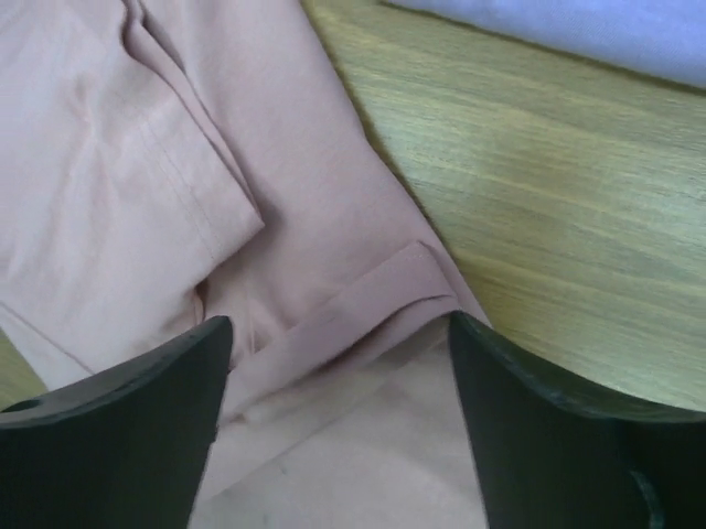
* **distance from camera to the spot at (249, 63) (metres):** 0.19
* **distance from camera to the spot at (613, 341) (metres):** 0.16
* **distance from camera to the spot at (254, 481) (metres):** 0.24
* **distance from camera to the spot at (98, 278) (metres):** 0.24
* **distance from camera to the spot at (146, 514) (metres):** 0.09
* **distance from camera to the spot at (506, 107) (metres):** 0.16
